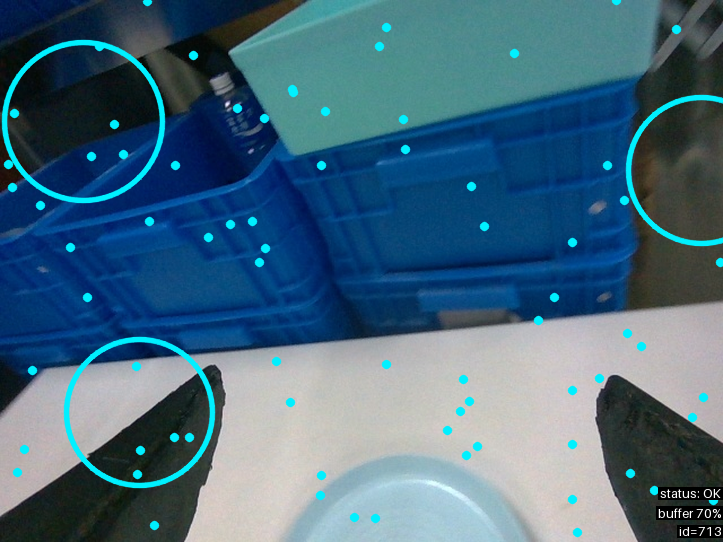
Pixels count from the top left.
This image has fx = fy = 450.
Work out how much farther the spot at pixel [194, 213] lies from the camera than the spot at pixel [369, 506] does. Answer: 0.097m.
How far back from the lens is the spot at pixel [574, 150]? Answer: 0.364m.
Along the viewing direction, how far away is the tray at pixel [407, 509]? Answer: 0.340m.
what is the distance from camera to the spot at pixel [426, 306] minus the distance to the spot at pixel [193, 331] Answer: -0.075m.
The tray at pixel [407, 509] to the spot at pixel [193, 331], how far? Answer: 0.358m.
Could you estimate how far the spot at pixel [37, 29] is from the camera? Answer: 0.710m.
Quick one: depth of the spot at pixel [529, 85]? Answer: 0.335m.
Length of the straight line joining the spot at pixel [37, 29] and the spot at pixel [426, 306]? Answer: 0.752m.
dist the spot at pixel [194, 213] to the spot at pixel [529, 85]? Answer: 0.323m.
